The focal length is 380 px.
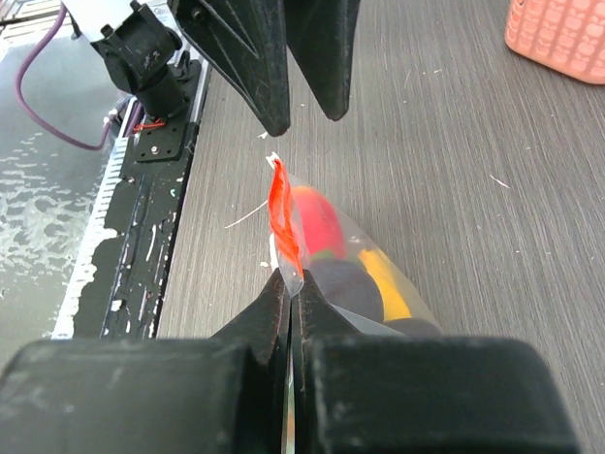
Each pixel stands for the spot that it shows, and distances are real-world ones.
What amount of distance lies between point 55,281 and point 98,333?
104 mm

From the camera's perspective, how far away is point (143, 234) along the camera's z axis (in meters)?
0.48

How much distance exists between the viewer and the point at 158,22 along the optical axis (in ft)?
1.51

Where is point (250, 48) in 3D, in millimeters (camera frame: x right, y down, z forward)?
(-24, -83, 178)

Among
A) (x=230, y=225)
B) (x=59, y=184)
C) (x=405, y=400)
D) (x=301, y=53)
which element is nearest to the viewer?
(x=405, y=400)

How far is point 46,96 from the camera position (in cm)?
67.0

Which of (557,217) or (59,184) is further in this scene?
(59,184)

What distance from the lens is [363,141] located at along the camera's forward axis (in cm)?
47.8

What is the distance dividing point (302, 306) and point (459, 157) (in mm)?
393

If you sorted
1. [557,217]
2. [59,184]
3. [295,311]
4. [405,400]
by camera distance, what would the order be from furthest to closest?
[59,184] > [557,217] > [295,311] > [405,400]

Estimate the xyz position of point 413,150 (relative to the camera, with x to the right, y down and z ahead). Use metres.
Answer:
(0.132, -0.090, 0.454)

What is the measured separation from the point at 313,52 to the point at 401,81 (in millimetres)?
347

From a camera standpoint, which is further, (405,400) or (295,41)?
(295,41)

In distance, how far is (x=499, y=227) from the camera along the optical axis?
388 millimetres

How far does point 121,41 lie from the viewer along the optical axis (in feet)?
1.44

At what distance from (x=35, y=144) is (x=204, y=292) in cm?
42.6

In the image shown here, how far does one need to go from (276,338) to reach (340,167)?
1.309 feet

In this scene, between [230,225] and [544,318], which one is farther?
[230,225]

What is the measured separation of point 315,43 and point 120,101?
0.52 metres

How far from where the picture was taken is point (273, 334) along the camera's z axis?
8.3cm

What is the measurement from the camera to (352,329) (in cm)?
8.5

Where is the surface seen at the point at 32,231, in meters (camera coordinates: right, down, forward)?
(-0.372, 0.006, 0.514)

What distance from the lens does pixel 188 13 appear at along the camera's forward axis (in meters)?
0.19
